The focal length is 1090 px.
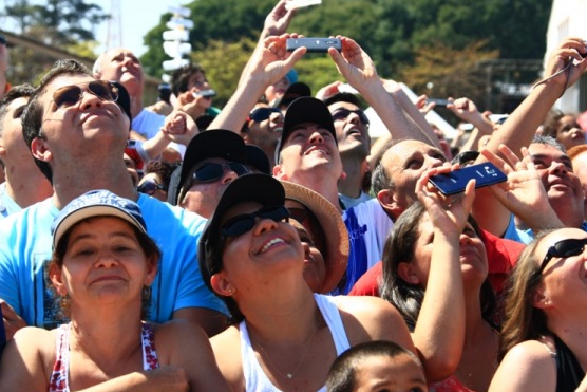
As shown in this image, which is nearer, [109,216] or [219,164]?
[109,216]

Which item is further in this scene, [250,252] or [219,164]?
[219,164]

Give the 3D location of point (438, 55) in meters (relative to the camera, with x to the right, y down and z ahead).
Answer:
(7.43, -7.19, 55.69)

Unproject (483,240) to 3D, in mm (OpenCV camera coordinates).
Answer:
(762, 178, 4382)

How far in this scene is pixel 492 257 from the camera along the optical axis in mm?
4496

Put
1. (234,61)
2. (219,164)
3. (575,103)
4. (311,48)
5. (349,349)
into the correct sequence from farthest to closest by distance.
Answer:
(234,61)
(575,103)
(311,48)
(219,164)
(349,349)

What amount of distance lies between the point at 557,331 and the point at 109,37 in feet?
220

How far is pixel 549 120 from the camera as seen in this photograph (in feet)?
29.6

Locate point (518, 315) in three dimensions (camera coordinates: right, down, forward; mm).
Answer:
(799, 423, 3861)

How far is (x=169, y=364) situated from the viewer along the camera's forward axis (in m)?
3.53

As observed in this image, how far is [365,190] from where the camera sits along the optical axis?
6.81 m

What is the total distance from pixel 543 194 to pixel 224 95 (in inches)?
1590

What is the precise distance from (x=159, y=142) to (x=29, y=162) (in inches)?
81.8

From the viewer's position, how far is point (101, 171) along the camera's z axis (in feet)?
13.9

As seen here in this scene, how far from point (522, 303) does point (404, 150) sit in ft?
4.59

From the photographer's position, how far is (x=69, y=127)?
4278 millimetres

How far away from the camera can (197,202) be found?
4731 millimetres

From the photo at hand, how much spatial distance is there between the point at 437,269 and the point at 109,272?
1.12 meters

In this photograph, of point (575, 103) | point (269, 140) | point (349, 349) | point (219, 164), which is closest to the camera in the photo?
point (349, 349)

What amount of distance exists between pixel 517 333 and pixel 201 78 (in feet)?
18.0

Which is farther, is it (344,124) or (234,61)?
(234,61)

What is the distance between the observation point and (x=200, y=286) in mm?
4003

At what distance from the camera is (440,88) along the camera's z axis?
54.0 meters
